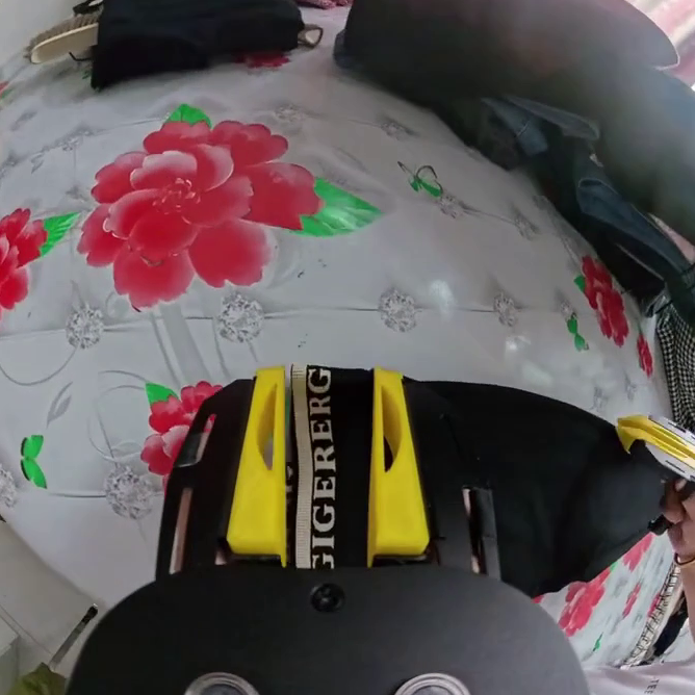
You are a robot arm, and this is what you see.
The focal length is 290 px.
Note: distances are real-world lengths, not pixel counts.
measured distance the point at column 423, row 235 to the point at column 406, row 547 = 226 millimeters
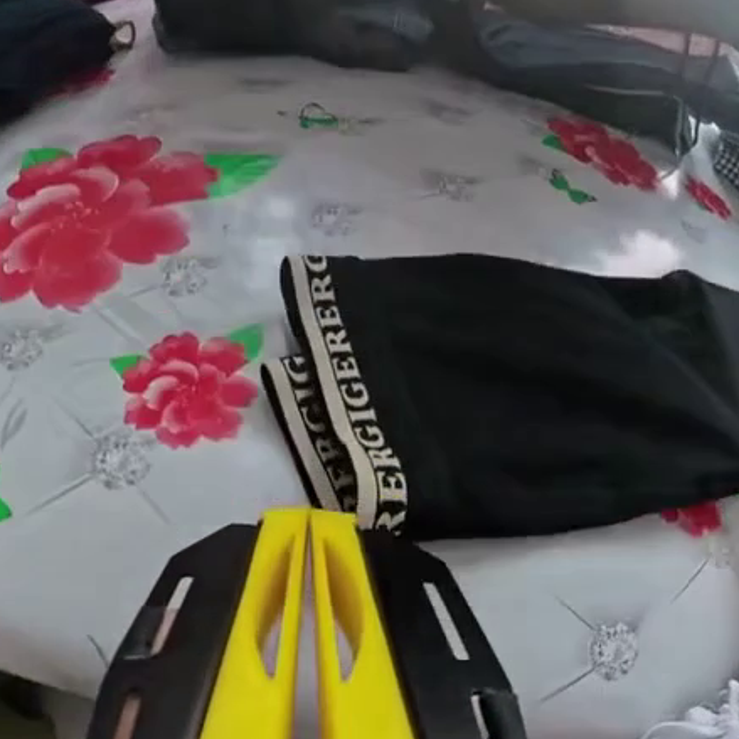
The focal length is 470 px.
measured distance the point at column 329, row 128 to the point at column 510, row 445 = 304 millimeters
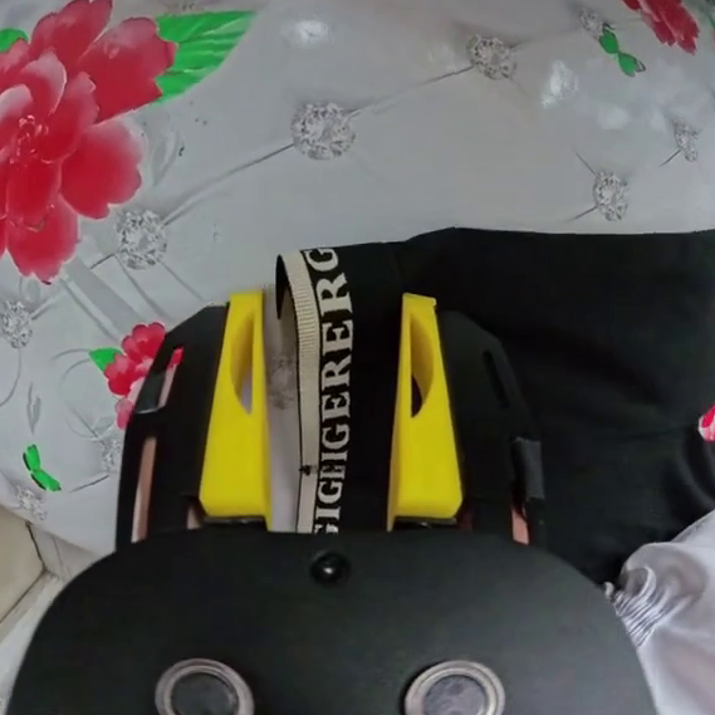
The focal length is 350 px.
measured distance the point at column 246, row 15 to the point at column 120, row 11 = 87 millimeters
